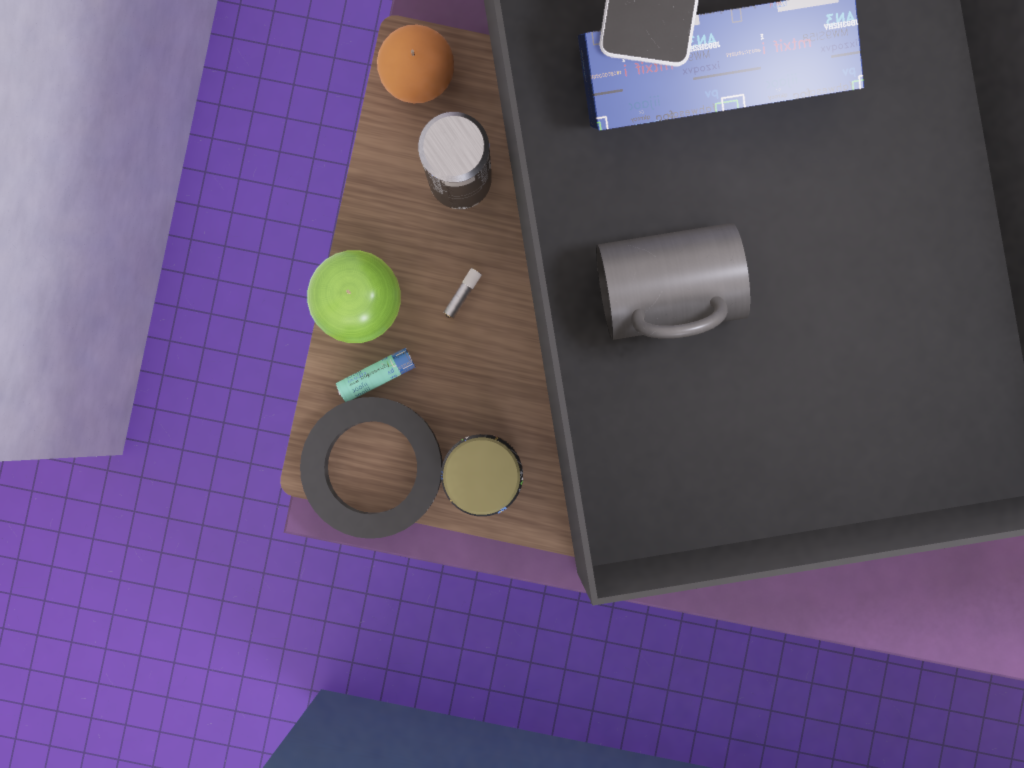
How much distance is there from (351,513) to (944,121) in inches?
23.34

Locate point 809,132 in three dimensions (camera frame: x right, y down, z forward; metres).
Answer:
(0.250, -0.211, 1.174)

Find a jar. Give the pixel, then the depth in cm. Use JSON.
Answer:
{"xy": [482, 475], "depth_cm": 105.3}

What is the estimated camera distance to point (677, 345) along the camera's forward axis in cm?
116.8

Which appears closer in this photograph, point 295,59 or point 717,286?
point 717,286

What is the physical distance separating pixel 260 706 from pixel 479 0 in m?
1.04

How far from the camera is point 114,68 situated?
1520 mm

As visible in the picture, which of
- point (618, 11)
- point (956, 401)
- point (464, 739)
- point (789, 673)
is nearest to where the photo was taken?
point (618, 11)

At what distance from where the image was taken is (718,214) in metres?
1.17

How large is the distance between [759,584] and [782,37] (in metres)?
0.44

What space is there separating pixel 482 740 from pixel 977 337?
0.85m

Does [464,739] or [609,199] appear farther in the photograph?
[464,739]

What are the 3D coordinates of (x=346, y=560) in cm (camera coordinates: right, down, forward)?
(-21.9, 23.4, 185.1)

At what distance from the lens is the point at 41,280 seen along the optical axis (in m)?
1.43

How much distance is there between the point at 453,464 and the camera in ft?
3.46

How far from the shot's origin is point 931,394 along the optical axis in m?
1.17

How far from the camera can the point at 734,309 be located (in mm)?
1107

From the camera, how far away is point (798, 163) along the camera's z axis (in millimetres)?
1173
